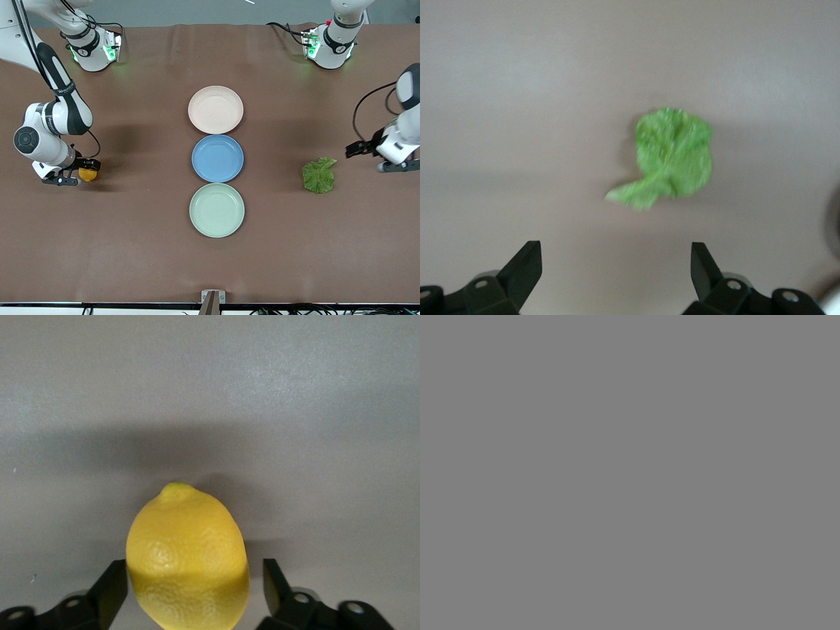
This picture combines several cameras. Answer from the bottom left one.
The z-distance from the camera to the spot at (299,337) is 15 centimeters.
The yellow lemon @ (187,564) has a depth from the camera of 12 centimeters.
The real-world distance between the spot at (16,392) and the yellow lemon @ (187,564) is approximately 15 centimeters.
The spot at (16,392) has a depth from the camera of 15 centimeters.
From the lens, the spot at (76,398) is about 15 centimeters away.
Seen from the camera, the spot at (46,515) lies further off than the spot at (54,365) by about 2 centimeters.
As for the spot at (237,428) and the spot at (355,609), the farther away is the spot at (237,428).
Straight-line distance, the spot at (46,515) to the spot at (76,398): 8 centimeters.
